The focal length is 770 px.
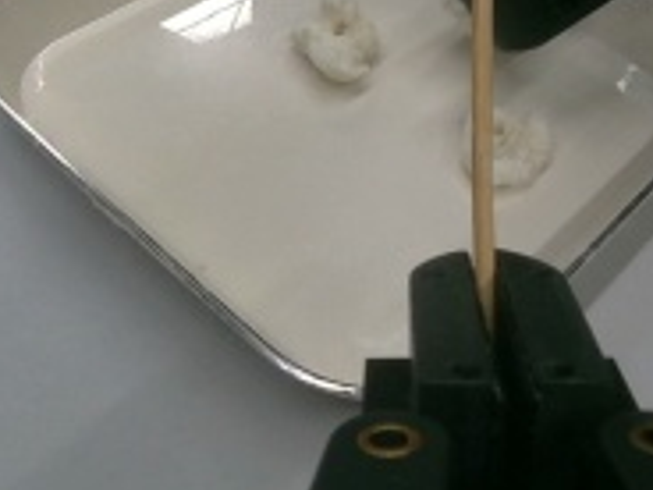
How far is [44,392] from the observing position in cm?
15.4

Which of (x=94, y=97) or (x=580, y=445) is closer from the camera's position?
(x=580, y=445)

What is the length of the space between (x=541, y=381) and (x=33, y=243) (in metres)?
0.134

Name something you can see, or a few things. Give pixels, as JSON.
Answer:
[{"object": "skewer", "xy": [477, 62]}]

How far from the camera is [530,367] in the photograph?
7.4cm

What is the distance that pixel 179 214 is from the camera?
0.178 metres

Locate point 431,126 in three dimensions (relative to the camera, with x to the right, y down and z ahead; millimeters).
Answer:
(27, -30, 196)

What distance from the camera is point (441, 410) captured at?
0.075 meters

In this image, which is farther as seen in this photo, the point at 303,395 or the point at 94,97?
the point at 94,97

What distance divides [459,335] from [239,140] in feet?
0.394

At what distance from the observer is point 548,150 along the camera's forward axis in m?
0.188

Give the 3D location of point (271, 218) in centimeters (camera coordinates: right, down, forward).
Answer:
(-1.2, -0.6, 17.8)

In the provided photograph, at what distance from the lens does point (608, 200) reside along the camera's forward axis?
0.604 feet

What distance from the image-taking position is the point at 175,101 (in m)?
0.199

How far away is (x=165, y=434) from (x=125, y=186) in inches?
2.42

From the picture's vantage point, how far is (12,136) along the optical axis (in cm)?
19.3

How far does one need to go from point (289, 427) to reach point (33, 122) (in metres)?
0.099

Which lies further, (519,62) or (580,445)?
(519,62)
